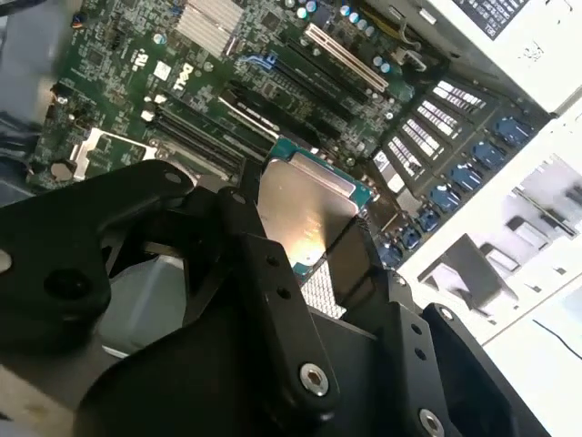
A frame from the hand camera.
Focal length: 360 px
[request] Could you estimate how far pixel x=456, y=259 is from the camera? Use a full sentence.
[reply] The picture puts pixel x=456, y=259 at a depth of 0.379 metres.
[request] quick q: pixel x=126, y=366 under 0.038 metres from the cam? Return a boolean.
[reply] false
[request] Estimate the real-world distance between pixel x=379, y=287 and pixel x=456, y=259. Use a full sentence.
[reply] The direct distance between pixel x=379, y=287 and pixel x=456, y=259 works out to 0.304 metres.
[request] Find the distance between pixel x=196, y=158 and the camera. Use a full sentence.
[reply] Pixel x=196, y=158 lies at roughly 0.366 metres from the camera.
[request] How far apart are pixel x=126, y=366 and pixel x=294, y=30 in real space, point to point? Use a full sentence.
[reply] The 3D distance between pixel x=126, y=366 and pixel x=294, y=30 comes to 0.312 metres.
